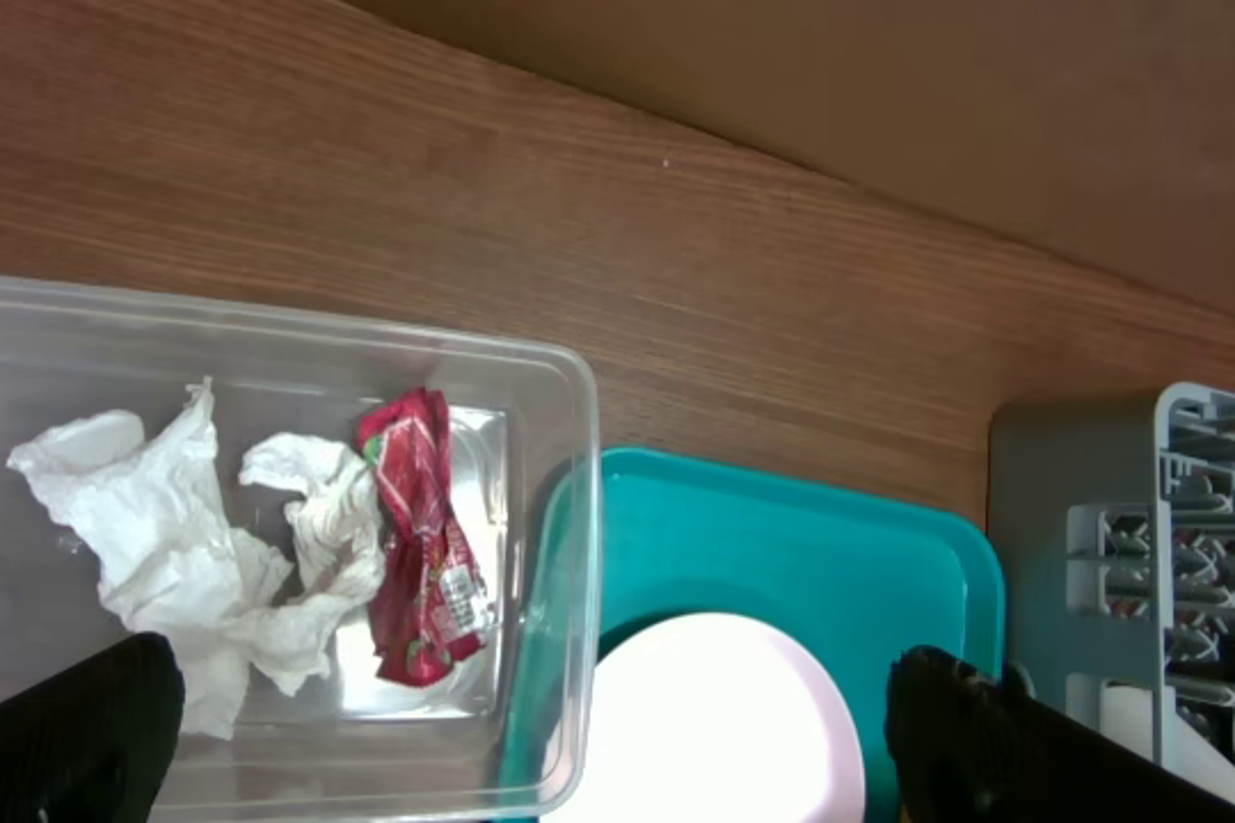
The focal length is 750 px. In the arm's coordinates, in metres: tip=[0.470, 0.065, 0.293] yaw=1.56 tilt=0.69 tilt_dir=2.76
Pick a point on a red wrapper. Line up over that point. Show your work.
Red wrapper: at (431, 604)
Going straight down, the gripper lands at: (376, 581)
Gap right in the picture ~ 0.025 m
Gap up in the picture ~ -0.011 m
Picture right, in the arm's axes = (cos(yaw), sin(yaw)) = (cos(1.56), sin(1.56)) = (0.011, 1.000)
Picture up, in the arm's axes = (-sin(yaw), cos(yaw)) = (-1.000, 0.011)
Move = gap right * picture right + gap up * picture up = 0.025 * (0.011, 1.000) + (-0.011) * (-1.000, 0.011) = (0.011, 0.025) m
Target = tip + move = (0.470, 0.065) + (0.011, 0.025) = (0.481, 0.090) m
Length of the move = sqrt(0.011**2 + 0.025**2) = 0.027 m
Lined up already (within 0.02 m)? 0.027 >= 0.02, so no
